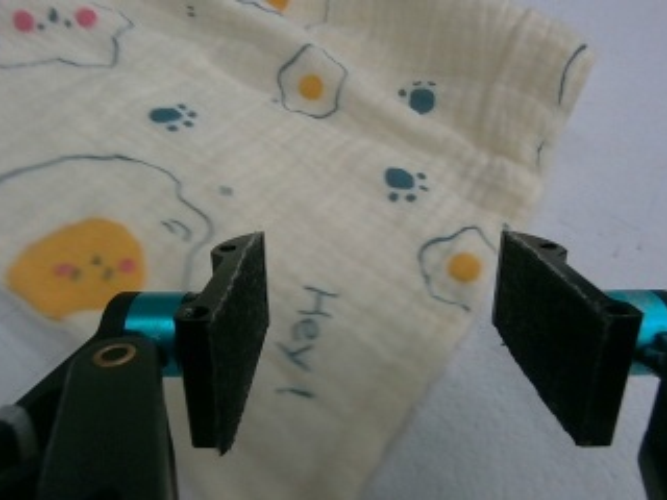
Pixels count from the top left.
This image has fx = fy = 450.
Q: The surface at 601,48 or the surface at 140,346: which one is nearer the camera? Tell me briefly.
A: Going with the surface at 140,346.
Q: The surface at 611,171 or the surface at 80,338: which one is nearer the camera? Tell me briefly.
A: Going with the surface at 80,338.
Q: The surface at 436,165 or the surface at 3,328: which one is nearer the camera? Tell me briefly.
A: Going with the surface at 3,328.
